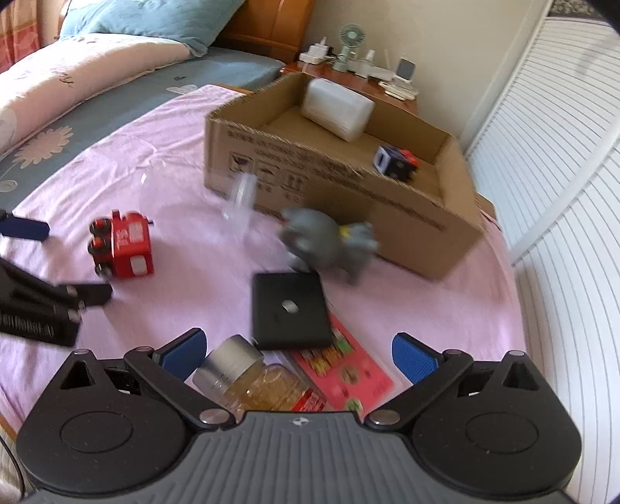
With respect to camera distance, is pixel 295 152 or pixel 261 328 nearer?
pixel 261 328

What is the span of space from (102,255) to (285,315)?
0.436 ft

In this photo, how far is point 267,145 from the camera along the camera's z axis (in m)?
0.21

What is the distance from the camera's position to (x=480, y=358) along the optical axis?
0.719ft

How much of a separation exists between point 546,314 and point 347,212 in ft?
1.52

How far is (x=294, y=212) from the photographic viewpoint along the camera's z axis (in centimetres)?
22.5

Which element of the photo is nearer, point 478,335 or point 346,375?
point 346,375

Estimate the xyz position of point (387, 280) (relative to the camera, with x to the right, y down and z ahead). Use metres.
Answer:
(0.075, 0.013, 0.247)

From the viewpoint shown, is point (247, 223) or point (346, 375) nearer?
point (346, 375)

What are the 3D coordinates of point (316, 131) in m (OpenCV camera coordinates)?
(0.019, -0.180, 0.358)

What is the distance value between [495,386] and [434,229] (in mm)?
174

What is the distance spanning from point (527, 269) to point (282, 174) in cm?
57.4

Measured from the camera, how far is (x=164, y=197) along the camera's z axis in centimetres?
24.3

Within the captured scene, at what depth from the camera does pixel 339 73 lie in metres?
0.88

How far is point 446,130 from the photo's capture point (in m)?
1.10

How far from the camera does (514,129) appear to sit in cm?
71.5

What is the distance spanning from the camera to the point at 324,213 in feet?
0.73

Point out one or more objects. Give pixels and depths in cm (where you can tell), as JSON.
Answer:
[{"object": "jar", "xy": [256, 382]}, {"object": "grey toy", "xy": [329, 242], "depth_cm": 20.5}]
